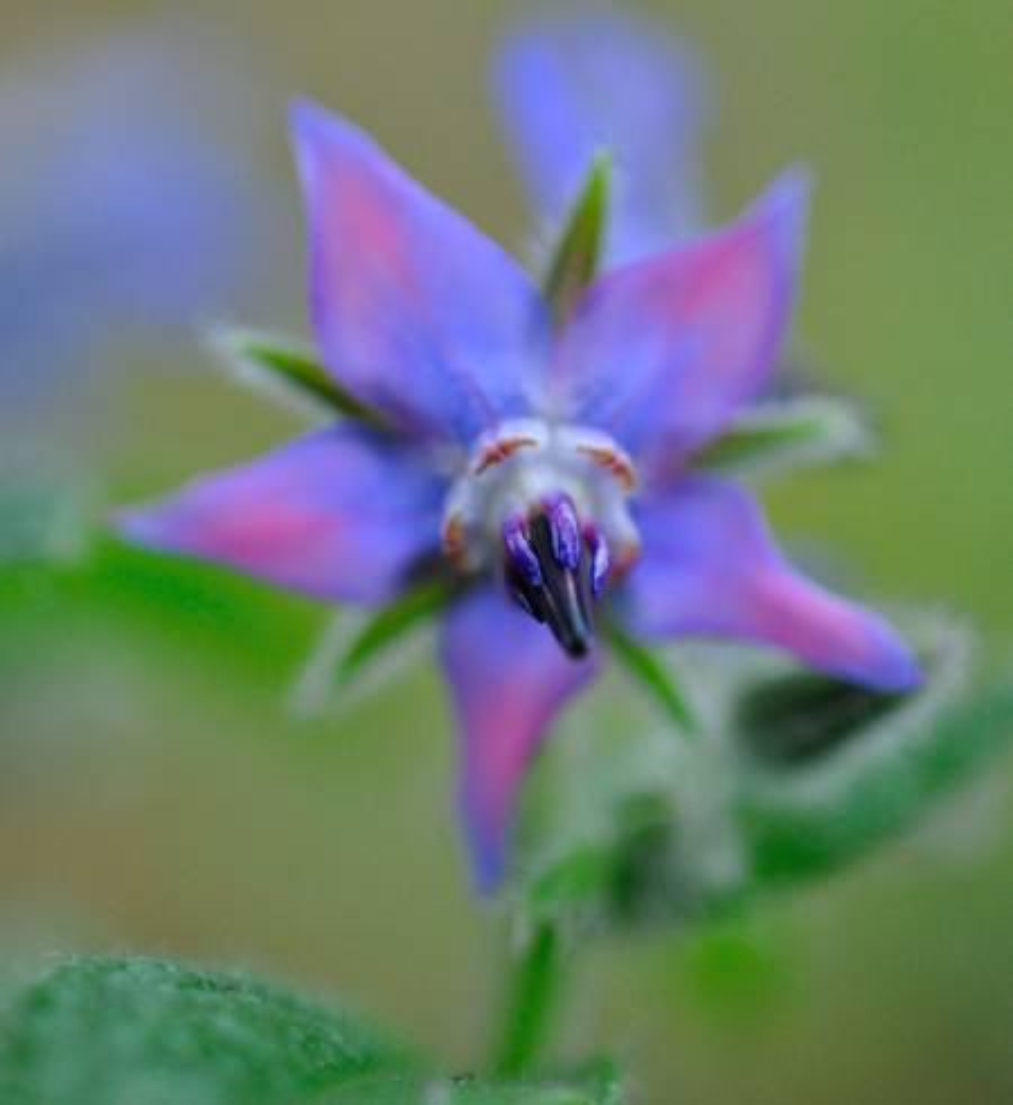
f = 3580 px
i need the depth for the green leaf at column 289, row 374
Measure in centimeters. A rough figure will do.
11cm
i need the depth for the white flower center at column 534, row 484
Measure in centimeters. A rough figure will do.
11cm
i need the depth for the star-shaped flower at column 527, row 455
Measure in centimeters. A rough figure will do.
11cm
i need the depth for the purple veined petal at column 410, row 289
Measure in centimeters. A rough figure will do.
11cm
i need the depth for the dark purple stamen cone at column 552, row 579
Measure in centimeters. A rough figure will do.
10cm
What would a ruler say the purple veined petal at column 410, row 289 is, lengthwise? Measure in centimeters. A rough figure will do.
1cm
